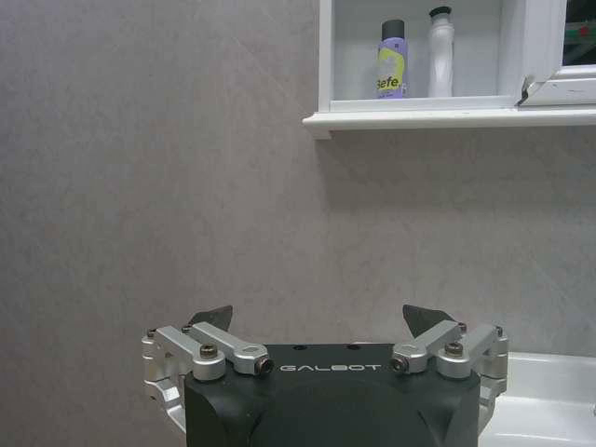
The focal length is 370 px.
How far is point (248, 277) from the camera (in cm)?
69.3
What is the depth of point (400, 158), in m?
0.62
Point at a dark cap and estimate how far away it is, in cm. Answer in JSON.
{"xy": [394, 28], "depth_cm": 54.0}
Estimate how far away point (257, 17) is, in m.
0.65
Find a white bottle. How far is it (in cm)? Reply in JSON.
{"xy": [441, 28], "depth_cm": 54.7}
